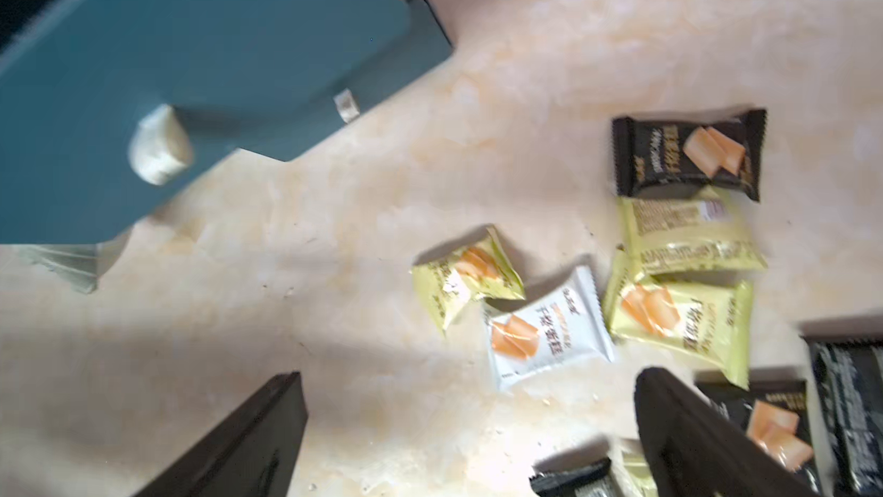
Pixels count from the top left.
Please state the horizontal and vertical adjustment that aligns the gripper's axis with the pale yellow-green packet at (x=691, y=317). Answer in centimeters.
Right by 13.4 centimeters; down by 6.8 centimeters.
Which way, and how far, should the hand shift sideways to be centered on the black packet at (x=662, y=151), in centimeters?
Right by 12.6 centimeters.
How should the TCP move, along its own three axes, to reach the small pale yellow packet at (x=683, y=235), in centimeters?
Right by 12.6 centimeters; down by 2.5 centimeters; forward by 11.6 centimeters.
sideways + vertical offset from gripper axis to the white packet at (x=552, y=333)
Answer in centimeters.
Right by 5.6 centimeters; down by 9.1 centimeters.
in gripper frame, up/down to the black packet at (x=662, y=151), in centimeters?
Up by 0.8 centimeters.
